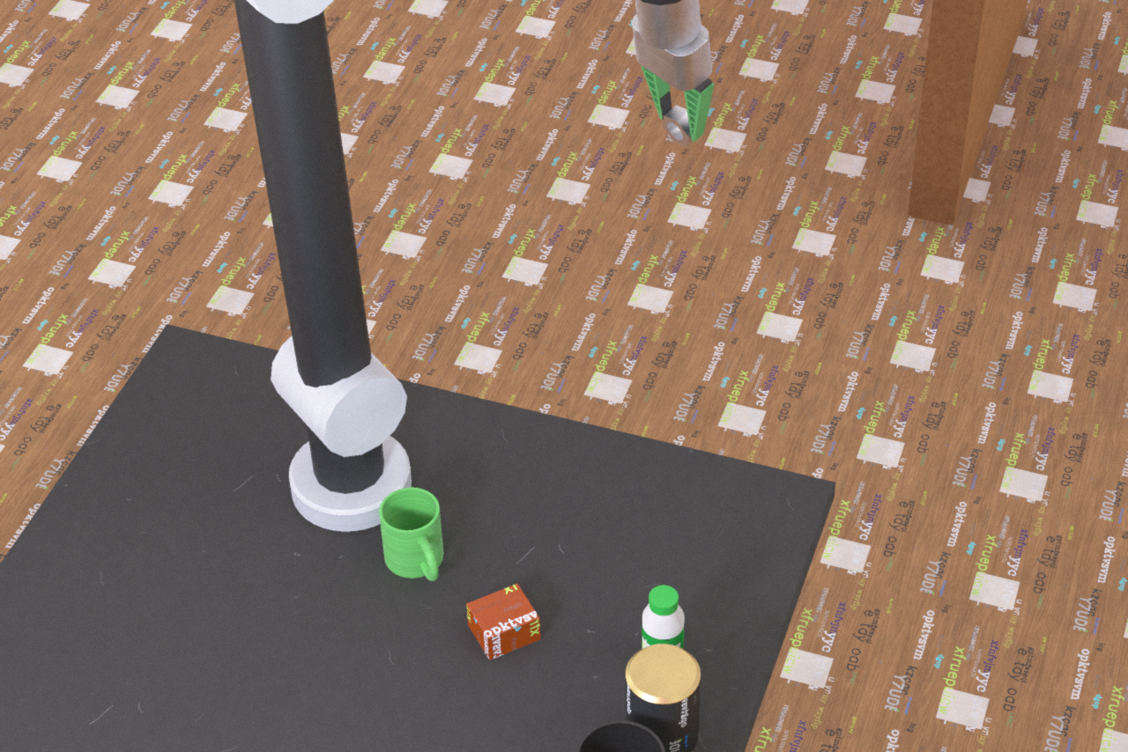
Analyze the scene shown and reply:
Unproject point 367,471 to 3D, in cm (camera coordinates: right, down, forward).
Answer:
(-21.7, 10.6, 241.8)

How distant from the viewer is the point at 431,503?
237.8 cm

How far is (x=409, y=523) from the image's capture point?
2.416m

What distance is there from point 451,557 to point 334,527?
0.137 metres

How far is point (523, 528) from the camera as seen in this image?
7.985 ft

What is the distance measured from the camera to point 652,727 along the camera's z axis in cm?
215.7

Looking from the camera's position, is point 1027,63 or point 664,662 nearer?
point 664,662

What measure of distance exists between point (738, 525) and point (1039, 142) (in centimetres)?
212.4

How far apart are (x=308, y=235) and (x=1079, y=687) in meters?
1.712

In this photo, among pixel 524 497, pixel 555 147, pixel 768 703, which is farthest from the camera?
pixel 555 147

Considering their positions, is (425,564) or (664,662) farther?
(425,564)

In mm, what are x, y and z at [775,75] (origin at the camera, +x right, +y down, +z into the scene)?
(436, -620, 4491)

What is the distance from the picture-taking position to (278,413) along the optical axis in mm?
2571

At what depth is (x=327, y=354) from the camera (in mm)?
2276

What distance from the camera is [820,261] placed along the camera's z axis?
4079mm

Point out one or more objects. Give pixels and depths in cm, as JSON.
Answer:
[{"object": "bottle", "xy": [663, 618], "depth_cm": 222.5}, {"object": "nut", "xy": [678, 125], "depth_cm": 244.7}]

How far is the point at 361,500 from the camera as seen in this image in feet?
7.945

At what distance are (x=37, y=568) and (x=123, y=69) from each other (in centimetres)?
233.4
